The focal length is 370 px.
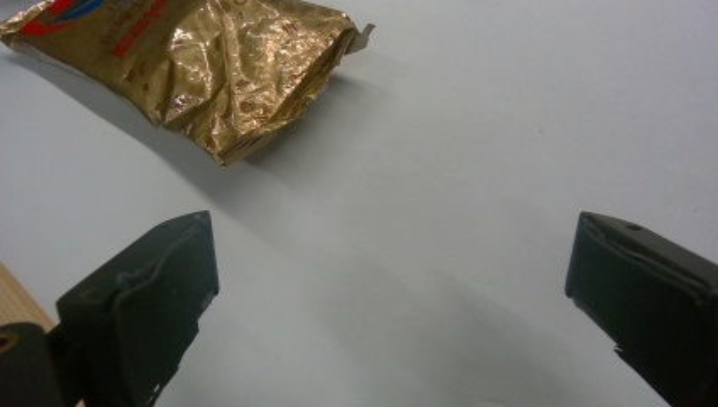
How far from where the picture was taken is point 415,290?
0.444 feet

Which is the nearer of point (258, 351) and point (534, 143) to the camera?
point (258, 351)

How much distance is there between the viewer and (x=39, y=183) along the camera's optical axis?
0.542ft

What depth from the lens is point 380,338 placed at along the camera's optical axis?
0.419ft

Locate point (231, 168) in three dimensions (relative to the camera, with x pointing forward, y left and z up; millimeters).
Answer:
(165, 57, 15)

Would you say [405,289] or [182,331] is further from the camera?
[405,289]

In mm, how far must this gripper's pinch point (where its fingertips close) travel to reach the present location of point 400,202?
43

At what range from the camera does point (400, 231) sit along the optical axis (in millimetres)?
147

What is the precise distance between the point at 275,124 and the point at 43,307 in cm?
11.2

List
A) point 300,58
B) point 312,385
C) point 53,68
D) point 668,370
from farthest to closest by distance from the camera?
point 53,68
point 300,58
point 312,385
point 668,370

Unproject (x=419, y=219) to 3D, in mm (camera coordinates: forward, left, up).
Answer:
(150, -25, -7)

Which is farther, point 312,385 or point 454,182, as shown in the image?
point 454,182

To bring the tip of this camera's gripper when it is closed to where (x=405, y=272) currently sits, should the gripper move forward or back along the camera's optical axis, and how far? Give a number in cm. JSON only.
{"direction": "forward", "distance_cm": 2.7}

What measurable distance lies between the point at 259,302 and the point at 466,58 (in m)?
0.158

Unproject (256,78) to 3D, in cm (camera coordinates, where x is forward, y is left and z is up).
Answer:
(14.3, 4.0, 4.8)

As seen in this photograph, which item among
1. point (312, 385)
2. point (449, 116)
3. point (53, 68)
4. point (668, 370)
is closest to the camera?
point (668, 370)

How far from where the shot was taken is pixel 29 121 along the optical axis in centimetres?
18.4

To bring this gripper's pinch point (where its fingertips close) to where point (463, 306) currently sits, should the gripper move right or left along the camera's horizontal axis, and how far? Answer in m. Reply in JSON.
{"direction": "right", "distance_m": 0.029}

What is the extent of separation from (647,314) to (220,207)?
0.472 feet

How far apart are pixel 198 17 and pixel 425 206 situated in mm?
122

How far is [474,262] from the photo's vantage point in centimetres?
14.0

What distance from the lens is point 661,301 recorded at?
0.064 m

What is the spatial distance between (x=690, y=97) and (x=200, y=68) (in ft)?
0.730

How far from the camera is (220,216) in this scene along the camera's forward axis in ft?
0.505

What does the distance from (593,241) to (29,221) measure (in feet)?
0.676

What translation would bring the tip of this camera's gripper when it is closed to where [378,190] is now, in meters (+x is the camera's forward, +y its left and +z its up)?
(0.044, 0.000, 0.012)

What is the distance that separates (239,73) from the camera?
0.471 feet
